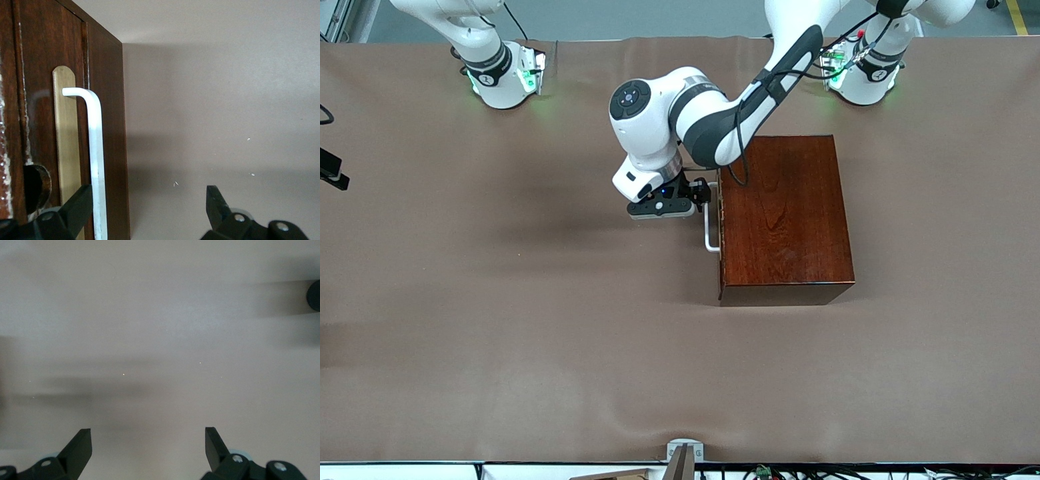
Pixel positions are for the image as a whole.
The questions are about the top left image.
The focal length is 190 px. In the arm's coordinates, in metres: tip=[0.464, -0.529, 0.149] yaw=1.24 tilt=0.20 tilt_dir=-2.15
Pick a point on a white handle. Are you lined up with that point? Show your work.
White handle: at (96, 160)
Going straight down, the gripper lands at: (174, 156)
Offset right in the picture ≈ -0.051 m
Offset up in the picture ≈ 0.028 m (measured in the arm's xy plane; from this camera angle, the point appears below the landing spot)
Picture right, in the arm's axes = (cos(yaw), sin(yaw)) = (cos(1.24), sin(1.24)) = (0.325, 0.946)
Picture up, in the arm's axes = (-sin(yaw), cos(yaw)) = (-0.946, 0.325)
Move = offset right × picture right + offset up × picture up = -0.051 × (0.325, 0.946) + 0.028 × (-0.946, 0.325) = (-0.043, -0.039) m
New position = tip + move = (0.464, -0.529) + (-0.043, -0.039) = (0.421, -0.568) m
Length of the move = √((-0.043)² + (-0.039)²) = 0.058 m
Lined up (within 0.02 m)? 0.058 ≥ 0.02, so no
